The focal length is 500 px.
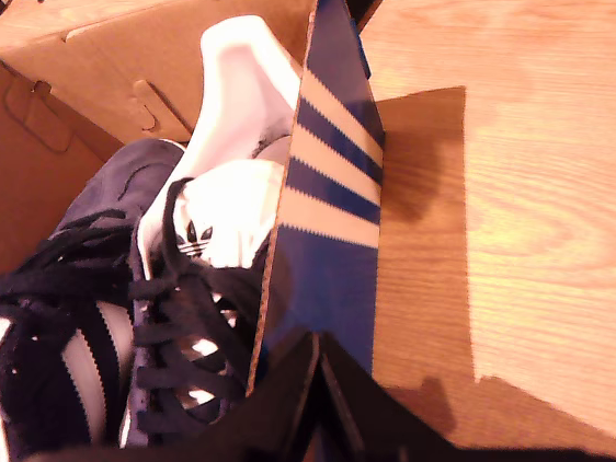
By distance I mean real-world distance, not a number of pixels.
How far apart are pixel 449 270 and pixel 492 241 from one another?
25 millimetres

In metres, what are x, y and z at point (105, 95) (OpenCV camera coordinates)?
(-0.114, -0.077, 0.285)

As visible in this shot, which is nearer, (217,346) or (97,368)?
(217,346)

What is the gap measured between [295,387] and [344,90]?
0.148 m

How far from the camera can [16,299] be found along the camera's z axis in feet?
0.645

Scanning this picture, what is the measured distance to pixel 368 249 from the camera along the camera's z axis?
0.236 metres

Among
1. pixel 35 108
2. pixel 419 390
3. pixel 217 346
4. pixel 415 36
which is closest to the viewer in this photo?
pixel 217 346

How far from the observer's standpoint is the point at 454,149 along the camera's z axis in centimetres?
27.2

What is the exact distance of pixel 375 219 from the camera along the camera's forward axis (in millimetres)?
252

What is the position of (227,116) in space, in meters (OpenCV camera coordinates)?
(-0.037, -0.053, 0.232)

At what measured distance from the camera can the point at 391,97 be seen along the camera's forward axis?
1.008ft

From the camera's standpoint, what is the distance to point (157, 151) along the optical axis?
0.936 ft

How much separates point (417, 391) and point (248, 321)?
0.314ft

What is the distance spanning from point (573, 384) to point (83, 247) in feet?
0.690

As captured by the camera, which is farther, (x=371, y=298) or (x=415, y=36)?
(x=415, y=36)

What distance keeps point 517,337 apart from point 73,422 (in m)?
0.182

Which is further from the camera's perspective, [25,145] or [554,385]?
[25,145]

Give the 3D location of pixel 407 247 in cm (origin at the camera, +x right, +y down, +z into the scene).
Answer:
(5.0, 0.9, 25.0)

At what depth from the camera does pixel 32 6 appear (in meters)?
0.563

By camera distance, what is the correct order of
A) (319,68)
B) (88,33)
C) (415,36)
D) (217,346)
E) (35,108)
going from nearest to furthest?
(217,346) → (319,68) → (88,33) → (35,108) → (415,36)

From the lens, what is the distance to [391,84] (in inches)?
12.34

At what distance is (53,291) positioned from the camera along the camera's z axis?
0.643ft

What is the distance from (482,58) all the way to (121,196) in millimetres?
222
